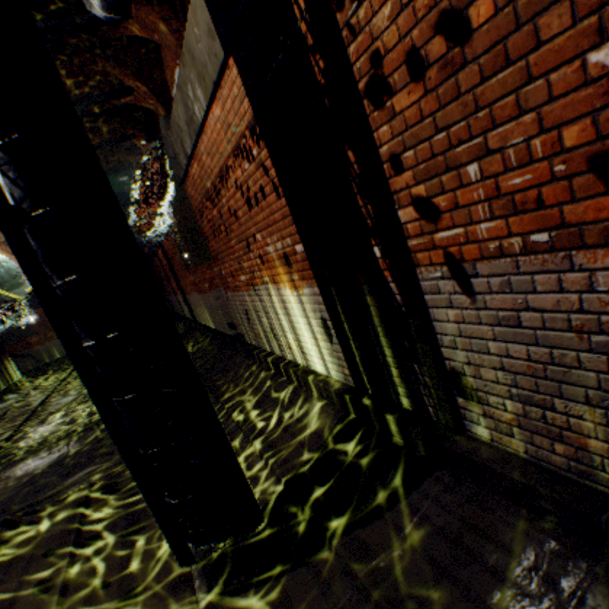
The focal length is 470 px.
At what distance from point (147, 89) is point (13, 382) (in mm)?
17949

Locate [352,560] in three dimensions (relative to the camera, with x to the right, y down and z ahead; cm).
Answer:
(36, 192, 327)

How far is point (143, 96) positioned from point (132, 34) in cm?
398

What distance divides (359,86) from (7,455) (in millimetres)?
14595

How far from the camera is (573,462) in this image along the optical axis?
8.04 feet

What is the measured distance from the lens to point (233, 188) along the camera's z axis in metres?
6.57

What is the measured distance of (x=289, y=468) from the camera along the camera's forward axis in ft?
16.5

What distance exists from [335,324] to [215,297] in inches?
308

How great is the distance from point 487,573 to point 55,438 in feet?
43.6

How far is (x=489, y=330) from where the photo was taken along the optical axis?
271 cm

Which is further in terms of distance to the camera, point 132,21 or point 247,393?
point 132,21

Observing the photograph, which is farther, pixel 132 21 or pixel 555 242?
pixel 132 21

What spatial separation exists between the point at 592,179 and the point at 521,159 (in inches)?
13.8

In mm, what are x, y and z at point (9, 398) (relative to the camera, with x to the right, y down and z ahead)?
(-14171, 4671, 22399)

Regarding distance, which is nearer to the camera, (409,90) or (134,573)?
(409,90)

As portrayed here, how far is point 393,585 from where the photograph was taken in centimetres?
287

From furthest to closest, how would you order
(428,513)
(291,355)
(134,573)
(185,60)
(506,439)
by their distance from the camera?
(291,355)
(185,60)
(134,573)
(428,513)
(506,439)

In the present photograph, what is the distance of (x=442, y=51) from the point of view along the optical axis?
7.60 ft

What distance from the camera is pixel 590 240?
1924mm

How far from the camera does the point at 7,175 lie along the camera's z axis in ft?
11.5

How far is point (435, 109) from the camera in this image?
2493 mm

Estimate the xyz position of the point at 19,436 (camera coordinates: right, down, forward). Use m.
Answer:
(-9.32, 4.41, 15.10)

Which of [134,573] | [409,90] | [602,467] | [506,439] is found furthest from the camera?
[134,573]
